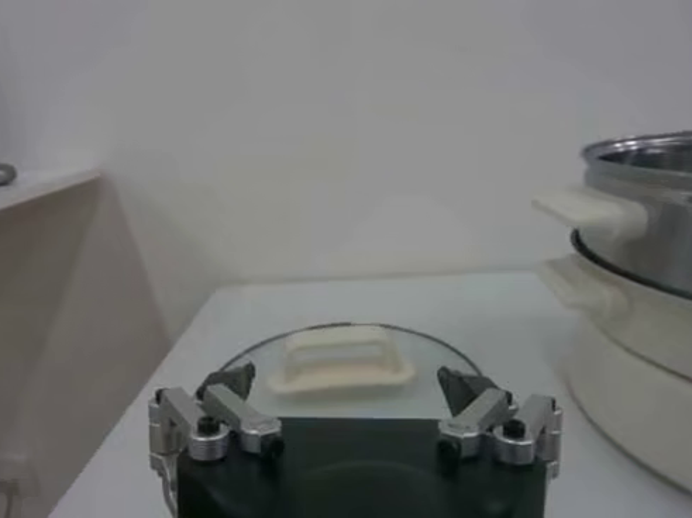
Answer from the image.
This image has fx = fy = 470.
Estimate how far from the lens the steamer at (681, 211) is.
10.9 inches.

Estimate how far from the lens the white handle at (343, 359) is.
16.7 inches.

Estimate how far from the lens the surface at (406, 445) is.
5.8 inches.

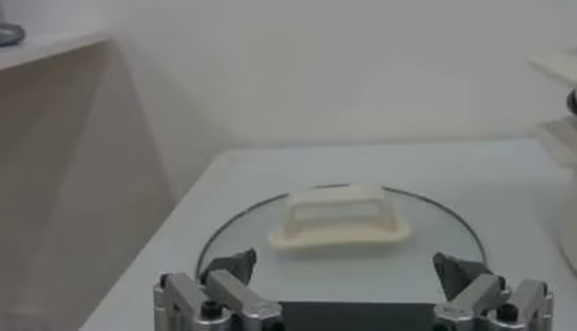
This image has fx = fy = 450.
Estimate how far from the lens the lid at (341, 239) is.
16.6 inches.

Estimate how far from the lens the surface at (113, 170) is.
32.7 inches.

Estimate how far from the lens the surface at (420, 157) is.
25.2 inches.

